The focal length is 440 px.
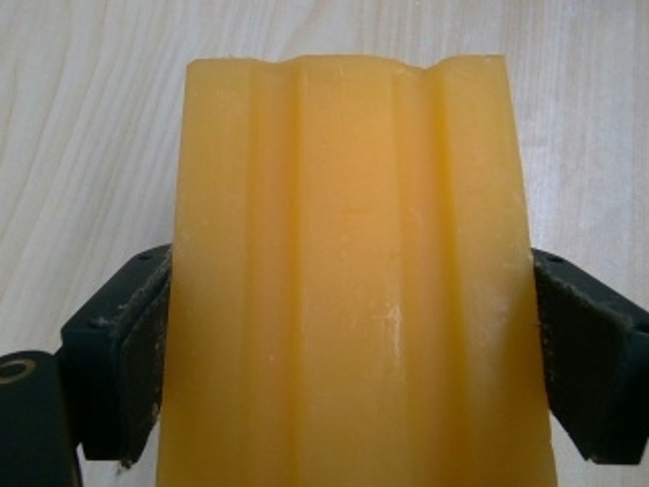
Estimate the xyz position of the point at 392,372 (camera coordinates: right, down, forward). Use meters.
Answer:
(0.011, 0.022, 0.075)

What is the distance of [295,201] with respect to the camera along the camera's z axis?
0.082 meters

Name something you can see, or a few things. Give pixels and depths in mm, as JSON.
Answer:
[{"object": "orange block", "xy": [351, 274], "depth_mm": 78}]

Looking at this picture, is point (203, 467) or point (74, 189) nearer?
point (203, 467)

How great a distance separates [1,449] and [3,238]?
16.0cm

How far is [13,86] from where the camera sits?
0.626 feet

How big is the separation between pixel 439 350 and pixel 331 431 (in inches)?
0.89

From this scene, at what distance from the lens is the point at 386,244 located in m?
0.080

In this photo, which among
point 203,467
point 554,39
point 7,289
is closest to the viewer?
point 203,467

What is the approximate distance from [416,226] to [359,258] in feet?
0.041

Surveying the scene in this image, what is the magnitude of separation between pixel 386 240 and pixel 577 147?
0.484 ft

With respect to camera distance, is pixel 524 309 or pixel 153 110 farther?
pixel 153 110

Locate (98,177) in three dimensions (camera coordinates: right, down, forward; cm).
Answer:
(-9.5, -2.8, 18.1)

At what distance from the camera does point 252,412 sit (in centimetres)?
7.2

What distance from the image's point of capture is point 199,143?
84 millimetres

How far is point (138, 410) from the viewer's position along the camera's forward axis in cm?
7.0

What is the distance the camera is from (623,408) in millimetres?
68

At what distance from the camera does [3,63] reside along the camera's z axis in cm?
19.3
